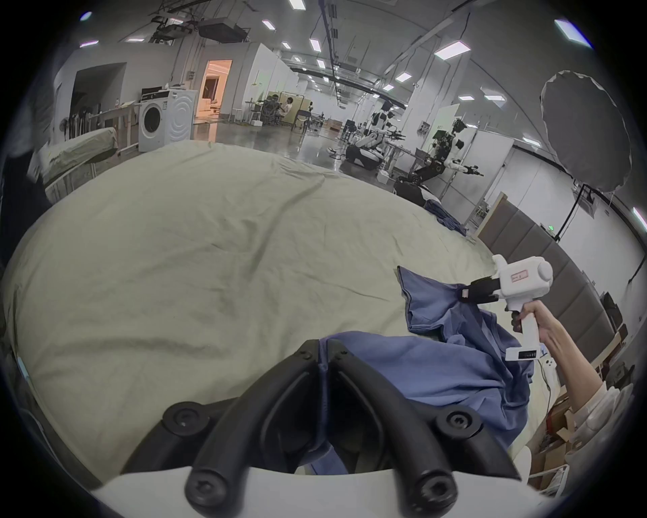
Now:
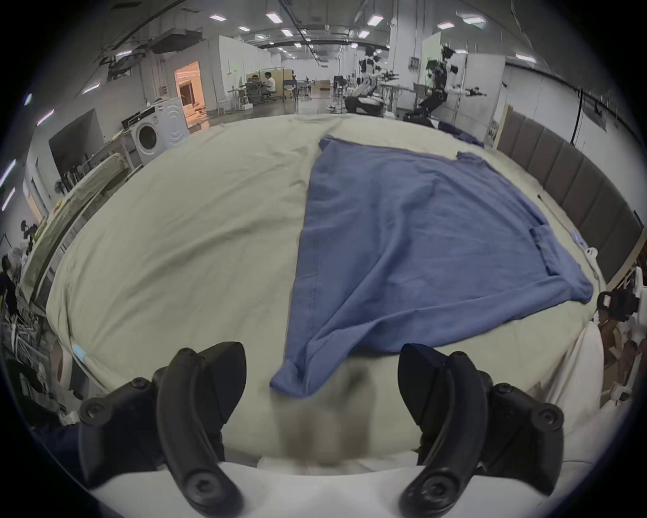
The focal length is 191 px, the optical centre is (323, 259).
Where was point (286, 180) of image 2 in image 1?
[211, 274]
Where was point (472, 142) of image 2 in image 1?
[455, 229]
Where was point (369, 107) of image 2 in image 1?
[367, 160]
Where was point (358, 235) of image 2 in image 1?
hidden
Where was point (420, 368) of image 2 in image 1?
on the gripper
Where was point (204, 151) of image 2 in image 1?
[170, 178]
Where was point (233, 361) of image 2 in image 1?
on the gripper
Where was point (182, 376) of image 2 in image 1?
on the gripper
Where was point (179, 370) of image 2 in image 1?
on the gripper
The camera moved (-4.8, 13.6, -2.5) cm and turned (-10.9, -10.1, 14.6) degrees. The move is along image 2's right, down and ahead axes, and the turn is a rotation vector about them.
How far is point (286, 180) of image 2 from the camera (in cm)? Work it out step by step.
In image 1: (211, 274)
Lens distortion: too large to triangulate
Depth by eye ~ 29.1 cm
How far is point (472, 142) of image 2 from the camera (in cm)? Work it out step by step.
In image 1: (455, 229)
Lens distortion: too large to triangulate
Depth by eye ~ 73.7 cm
